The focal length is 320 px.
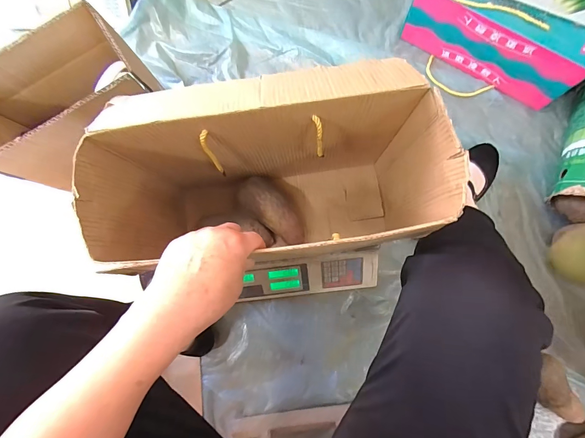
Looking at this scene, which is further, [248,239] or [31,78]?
[31,78]

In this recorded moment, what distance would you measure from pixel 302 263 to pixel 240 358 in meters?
0.242

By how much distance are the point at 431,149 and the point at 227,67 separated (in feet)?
1.827

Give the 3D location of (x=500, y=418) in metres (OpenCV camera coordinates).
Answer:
(0.156, 0.150, 0.243)

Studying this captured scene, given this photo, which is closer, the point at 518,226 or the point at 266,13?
the point at 518,226

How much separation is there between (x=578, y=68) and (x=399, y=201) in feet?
1.338

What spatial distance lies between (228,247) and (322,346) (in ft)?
1.429

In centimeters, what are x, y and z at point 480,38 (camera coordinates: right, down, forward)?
(35.7, -34.3, 61.7)

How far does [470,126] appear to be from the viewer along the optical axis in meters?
0.694

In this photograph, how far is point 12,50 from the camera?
500 mm

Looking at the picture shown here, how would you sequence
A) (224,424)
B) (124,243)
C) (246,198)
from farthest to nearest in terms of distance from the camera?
(224,424), (246,198), (124,243)

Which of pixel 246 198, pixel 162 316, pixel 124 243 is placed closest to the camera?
pixel 162 316

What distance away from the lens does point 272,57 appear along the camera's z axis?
2.427 ft

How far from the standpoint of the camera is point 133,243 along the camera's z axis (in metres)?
0.395

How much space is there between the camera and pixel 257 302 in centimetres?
65.9

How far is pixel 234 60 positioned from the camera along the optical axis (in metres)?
0.738

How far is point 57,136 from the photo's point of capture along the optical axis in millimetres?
483

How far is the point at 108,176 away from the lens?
1.219 feet

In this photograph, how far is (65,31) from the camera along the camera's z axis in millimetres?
520

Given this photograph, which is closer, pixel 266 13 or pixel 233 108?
pixel 233 108

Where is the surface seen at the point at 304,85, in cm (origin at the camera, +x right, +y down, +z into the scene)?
(1.3, -14.2, 34.4)

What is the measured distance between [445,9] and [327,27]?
0.827ft

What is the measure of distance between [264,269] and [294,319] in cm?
14.4
